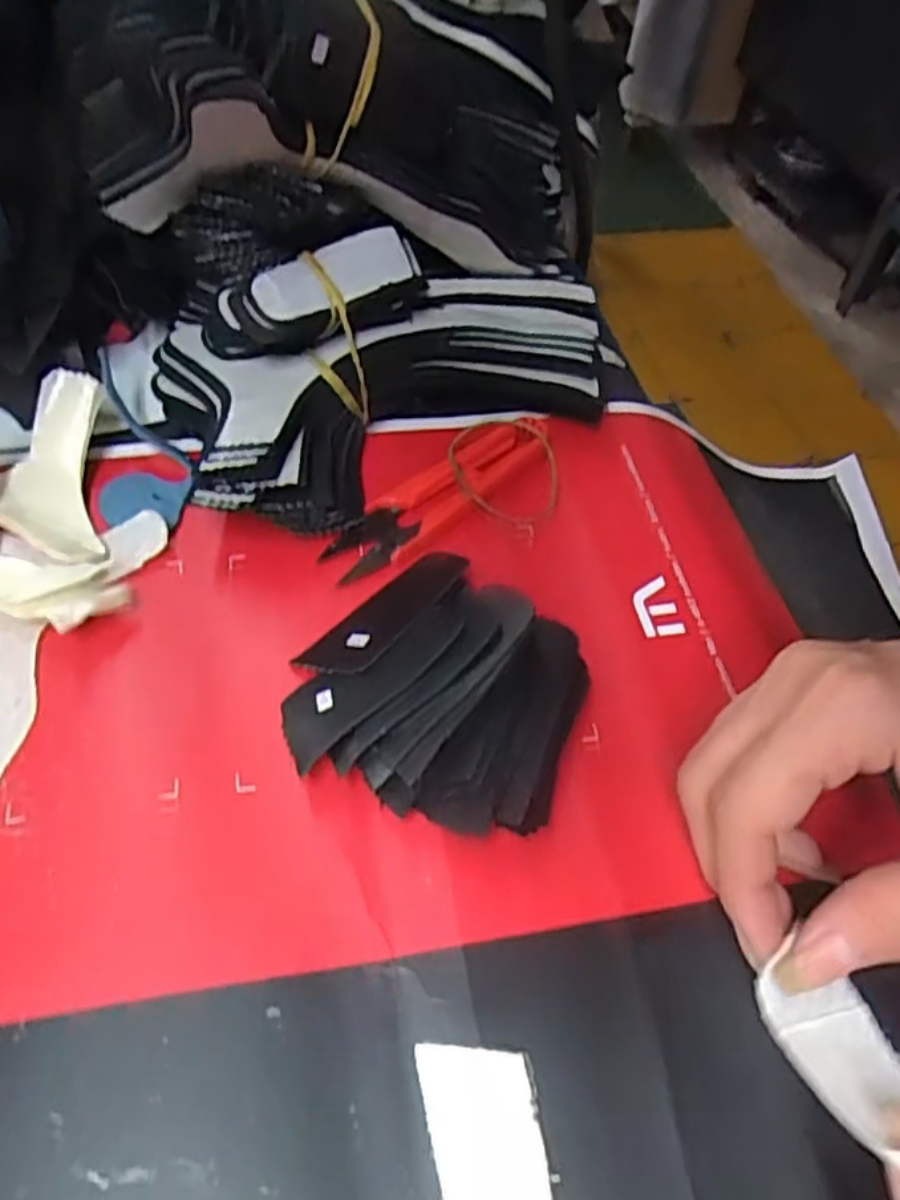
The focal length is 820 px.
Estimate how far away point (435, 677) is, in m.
0.27
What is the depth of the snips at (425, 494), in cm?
34.3
